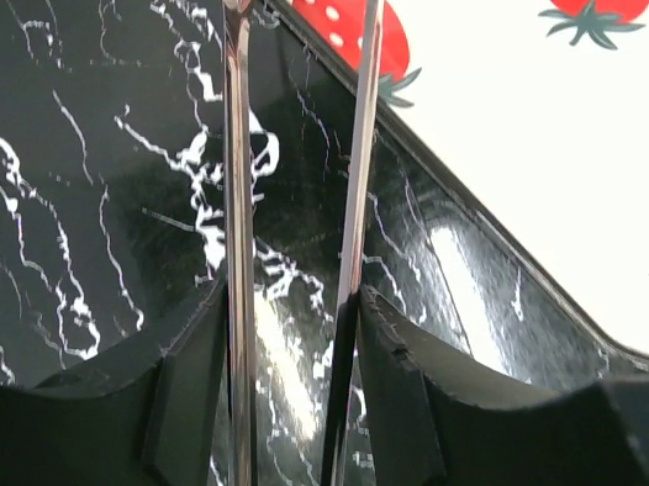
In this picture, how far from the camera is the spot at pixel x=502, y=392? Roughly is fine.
The z-distance from the camera to the spot at pixel x=502, y=392 is 7 cm.
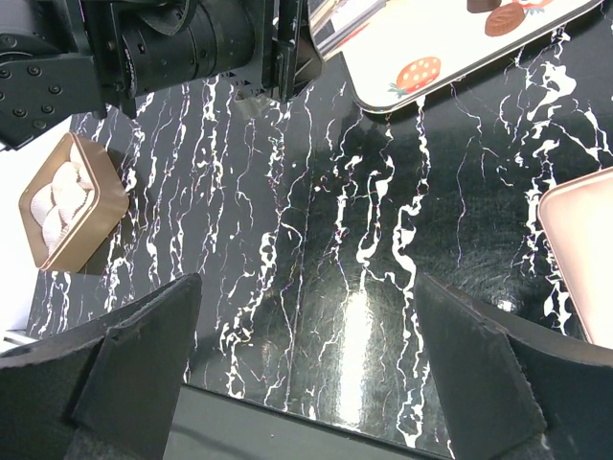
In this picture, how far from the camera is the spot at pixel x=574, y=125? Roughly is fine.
The z-distance from the camera to the spot at pixel x=574, y=125 is 33 cm.
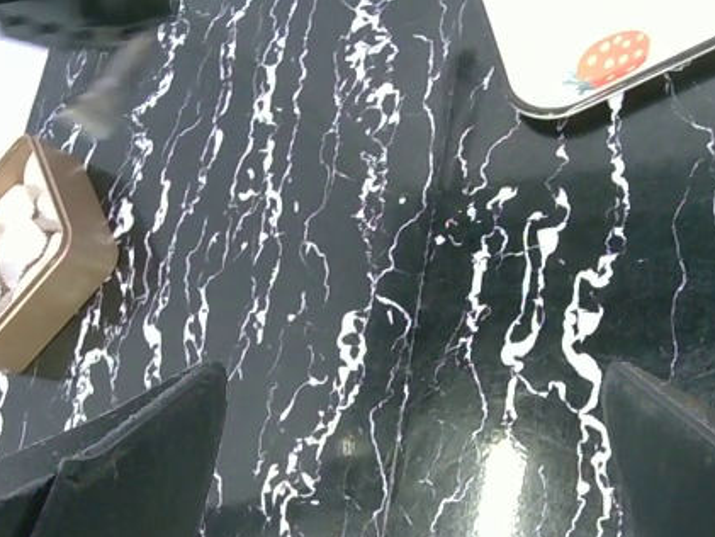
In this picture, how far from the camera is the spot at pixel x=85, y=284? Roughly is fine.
The z-distance from the camera to the spot at pixel x=85, y=284 is 66 cm.
